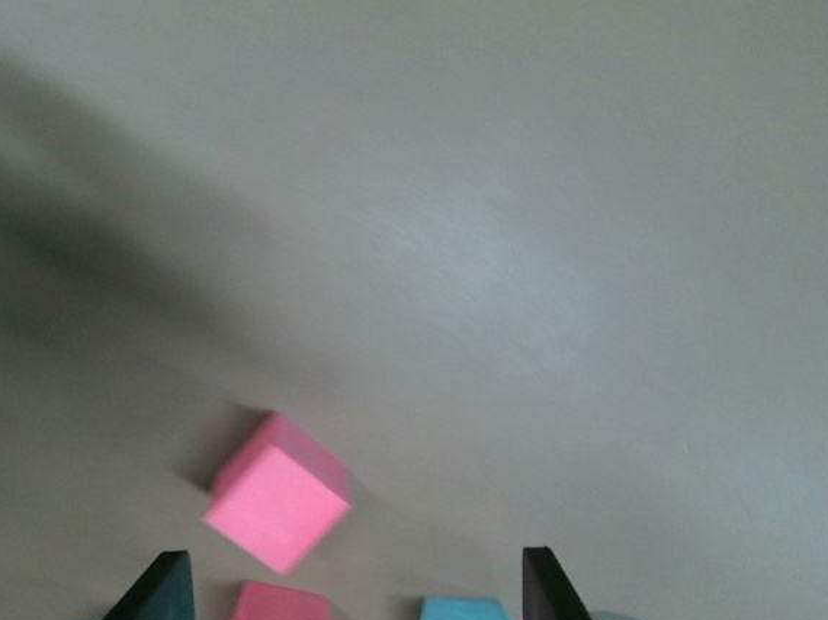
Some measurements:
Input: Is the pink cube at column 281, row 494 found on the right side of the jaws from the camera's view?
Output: No
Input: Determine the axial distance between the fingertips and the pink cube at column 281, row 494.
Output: 14.7 centimeters
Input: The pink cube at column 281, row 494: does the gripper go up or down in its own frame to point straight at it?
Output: Down
